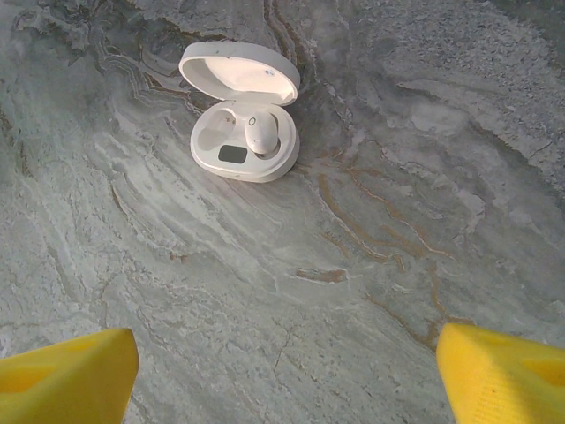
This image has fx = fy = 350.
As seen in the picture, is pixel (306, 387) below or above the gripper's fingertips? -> below
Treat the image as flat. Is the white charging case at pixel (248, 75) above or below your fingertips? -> above
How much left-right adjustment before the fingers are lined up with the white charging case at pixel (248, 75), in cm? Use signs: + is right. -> -1.7
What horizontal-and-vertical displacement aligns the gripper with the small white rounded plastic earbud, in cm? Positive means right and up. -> (-1.1, 3.6)
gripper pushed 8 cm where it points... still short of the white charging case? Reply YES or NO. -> YES
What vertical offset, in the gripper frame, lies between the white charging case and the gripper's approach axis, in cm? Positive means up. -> 6.1
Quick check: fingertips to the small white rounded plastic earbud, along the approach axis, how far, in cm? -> 9.5
